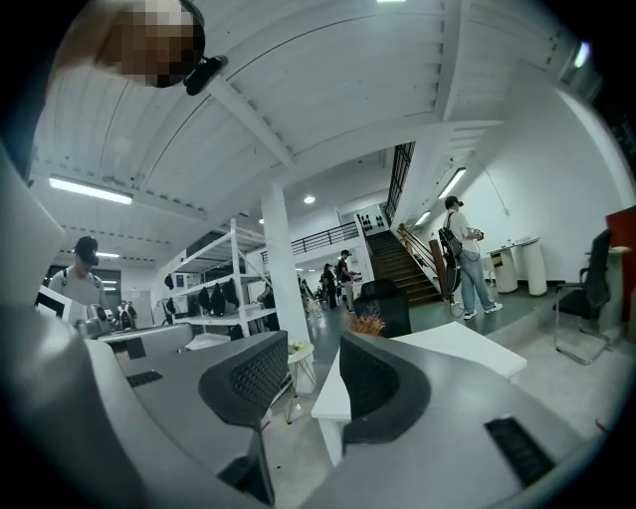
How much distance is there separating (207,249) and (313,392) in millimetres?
2004

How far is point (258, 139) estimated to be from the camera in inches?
55.95

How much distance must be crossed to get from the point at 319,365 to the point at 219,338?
5.199 ft

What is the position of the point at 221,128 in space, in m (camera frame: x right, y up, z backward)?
(-0.991, 1.308, -1.134)

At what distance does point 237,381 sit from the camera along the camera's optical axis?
0.173 ft

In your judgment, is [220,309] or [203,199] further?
[203,199]

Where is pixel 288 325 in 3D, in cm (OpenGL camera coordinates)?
(-32.1, -76.2, -151.6)

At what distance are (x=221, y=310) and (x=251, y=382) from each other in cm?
157.6

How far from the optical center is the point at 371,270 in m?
3.076

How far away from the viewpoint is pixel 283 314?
1549 millimetres

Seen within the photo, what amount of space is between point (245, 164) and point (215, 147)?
1.474 feet

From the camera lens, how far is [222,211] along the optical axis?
7.353 ft

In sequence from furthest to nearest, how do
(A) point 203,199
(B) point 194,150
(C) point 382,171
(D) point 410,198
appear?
(C) point 382,171, (D) point 410,198, (A) point 203,199, (B) point 194,150

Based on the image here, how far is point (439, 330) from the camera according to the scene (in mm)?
734

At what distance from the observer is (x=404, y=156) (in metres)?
2.827

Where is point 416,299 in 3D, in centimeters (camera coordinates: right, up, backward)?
(210.8, -94.9, -282.5)

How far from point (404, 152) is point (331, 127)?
2.348 m

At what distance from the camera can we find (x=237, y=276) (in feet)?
4.130

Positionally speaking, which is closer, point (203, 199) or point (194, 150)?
point (194, 150)

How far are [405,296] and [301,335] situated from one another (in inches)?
45.82

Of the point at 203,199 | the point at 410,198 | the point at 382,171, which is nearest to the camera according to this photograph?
the point at 203,199

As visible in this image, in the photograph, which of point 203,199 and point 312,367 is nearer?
point 312,367

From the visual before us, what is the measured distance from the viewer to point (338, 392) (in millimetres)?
484
